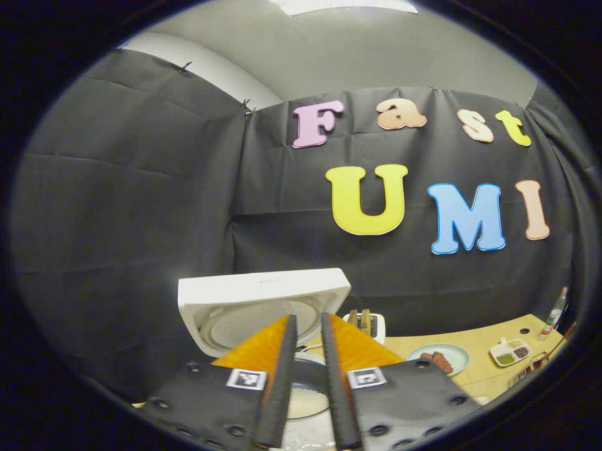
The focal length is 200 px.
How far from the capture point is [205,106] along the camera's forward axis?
92.9cm

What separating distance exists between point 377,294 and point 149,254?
90.2cm

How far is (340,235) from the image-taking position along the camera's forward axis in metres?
0.791

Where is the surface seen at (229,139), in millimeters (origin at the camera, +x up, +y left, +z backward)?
(613, 450, -1102)

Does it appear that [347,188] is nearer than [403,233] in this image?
No

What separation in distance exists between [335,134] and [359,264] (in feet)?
2.348

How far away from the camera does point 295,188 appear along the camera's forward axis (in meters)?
0.925

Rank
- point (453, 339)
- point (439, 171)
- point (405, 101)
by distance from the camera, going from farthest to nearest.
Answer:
point (405, 101) > point (439, 171) > point (453, 339)

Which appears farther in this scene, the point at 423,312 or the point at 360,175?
the point at 360,175

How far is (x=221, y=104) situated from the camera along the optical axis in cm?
104.8

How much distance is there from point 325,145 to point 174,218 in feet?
2.644

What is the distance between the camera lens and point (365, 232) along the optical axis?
0.751 meters

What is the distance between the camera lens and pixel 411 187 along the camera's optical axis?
71.0 cm

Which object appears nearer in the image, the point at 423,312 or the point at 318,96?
the point at 423,312

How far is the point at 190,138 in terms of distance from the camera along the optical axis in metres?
0.834

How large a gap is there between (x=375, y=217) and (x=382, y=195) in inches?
4.35

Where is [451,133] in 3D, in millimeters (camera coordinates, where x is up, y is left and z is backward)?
(505, -713, -651)

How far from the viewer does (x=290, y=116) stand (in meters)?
1.082

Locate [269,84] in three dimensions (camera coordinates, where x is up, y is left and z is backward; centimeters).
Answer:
(263.4, 52.3, -250.0)

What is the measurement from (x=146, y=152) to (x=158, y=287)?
0.642 meters

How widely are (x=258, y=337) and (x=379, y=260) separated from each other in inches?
27.12

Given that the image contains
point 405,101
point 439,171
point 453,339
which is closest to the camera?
point 453,339

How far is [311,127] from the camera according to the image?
990 millimetres
